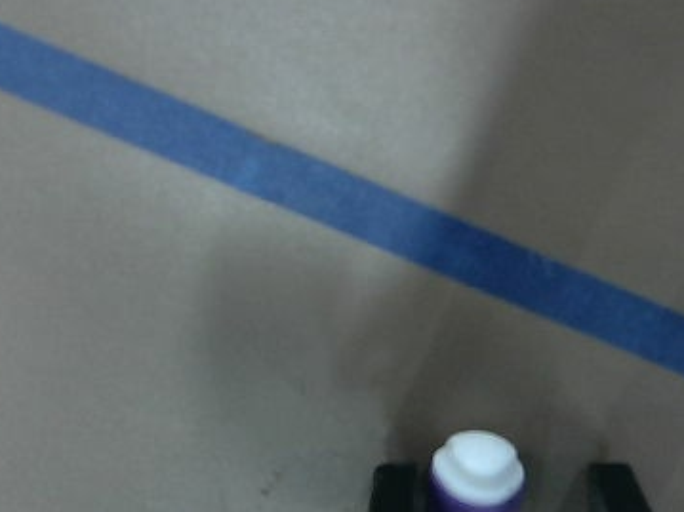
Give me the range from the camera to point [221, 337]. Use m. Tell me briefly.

In camera coordinates, point [221, 337] has a depth of 0.151 m.

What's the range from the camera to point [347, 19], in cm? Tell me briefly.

Point [347, 19] has a depth from the camera of 12.8 cm.

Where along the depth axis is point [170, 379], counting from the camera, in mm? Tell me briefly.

The estimated depth of point [170, 379] from the camera is 155 mm.

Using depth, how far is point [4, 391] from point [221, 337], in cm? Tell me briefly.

The distance of point [4, 391] from point [221, 337] is about 4.0 cm.

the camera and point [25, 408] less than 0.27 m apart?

yep

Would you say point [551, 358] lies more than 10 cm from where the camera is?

yep

